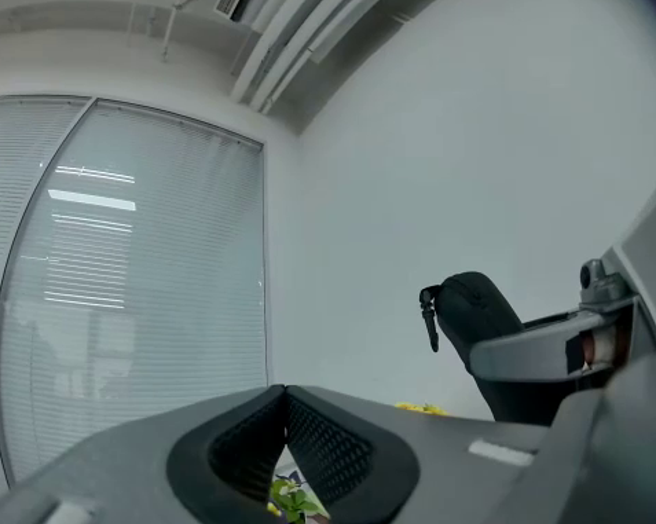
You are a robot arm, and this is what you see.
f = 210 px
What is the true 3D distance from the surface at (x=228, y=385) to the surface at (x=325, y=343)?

It comes to 17.9 inches.

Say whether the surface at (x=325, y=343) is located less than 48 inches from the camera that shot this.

Yes.

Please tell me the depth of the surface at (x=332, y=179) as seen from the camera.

Roughly 43.1 inches.

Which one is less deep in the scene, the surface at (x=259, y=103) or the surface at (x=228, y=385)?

Going with the surface at (x=228, y=385).

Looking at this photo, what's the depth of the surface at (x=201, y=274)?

It's roughly 28.1 inches from the lens.

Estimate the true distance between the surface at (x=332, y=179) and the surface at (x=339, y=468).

roughly 45.6 inches

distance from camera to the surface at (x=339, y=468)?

Its depth is about 2.3 inches.

